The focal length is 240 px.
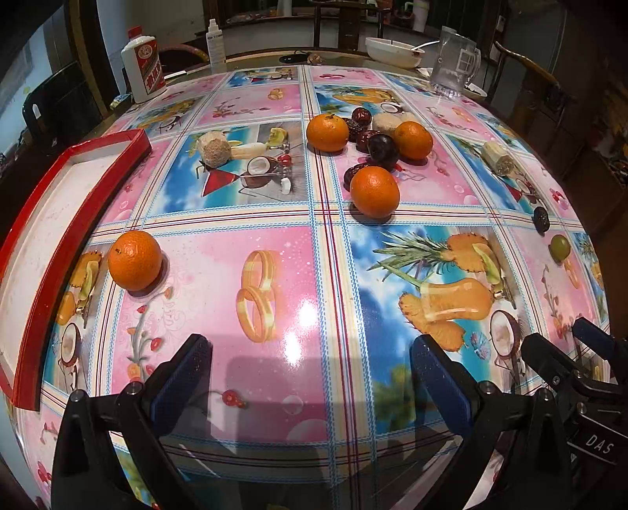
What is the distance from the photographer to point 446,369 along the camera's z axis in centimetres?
7.5

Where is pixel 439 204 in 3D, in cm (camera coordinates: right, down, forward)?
(10.0, -4.7, 16.7)

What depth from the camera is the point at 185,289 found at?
127 millimetres

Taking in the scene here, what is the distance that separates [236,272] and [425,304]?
0.109 metres

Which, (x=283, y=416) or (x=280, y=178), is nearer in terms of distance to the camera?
(x=283, y=416)

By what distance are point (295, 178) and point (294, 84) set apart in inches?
9.60

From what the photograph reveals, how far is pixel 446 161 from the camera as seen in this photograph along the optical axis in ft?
0.655

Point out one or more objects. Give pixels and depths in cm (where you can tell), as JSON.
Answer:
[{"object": "red-rimmed tray", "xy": [42, 298]}, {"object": "round table", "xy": [298, 274], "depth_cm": 13.4}, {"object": "glass mug", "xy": [453, 62]}, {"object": "spray bottle", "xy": [214, 43]}, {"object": "white bowl", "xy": [393, 51]}, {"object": "white bottle", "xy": [143, 65]}]

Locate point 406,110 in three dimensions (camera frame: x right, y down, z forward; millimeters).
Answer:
(127, -207, 258)

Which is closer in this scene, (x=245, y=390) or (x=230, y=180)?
(x=245, y=390)

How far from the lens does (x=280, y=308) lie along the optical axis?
0.124 metres

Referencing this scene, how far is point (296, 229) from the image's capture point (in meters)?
0.150

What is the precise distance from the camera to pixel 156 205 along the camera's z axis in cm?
16.2

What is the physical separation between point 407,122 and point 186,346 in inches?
9.08

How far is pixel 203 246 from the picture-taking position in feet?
0.467

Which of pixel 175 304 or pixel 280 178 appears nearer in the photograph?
pixel 175 304

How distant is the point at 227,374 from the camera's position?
10.5 centimetres

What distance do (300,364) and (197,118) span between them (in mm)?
303
